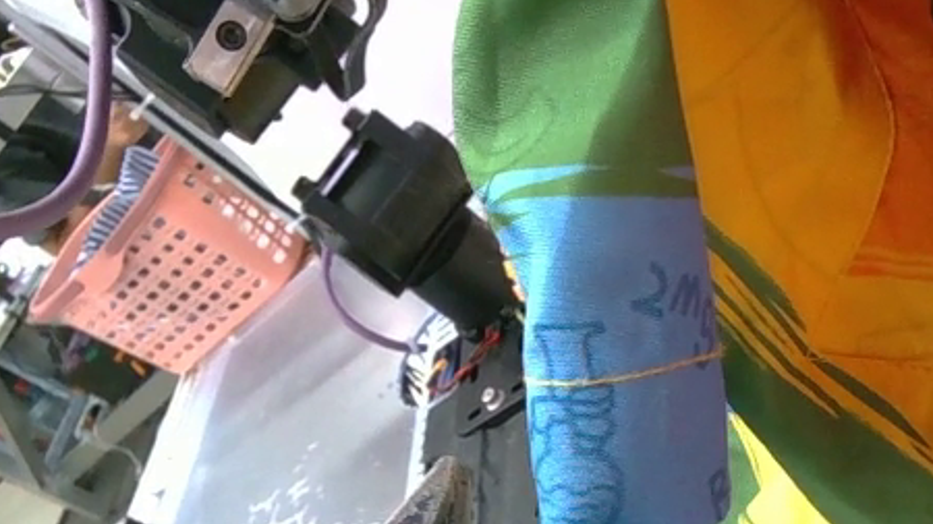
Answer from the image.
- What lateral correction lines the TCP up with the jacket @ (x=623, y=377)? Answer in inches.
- 0.6in right
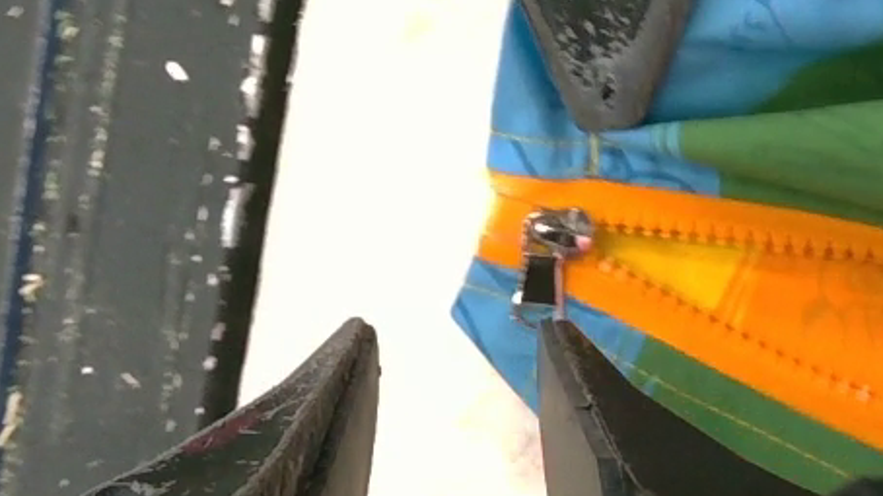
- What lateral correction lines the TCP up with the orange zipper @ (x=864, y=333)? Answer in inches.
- 2.7in right
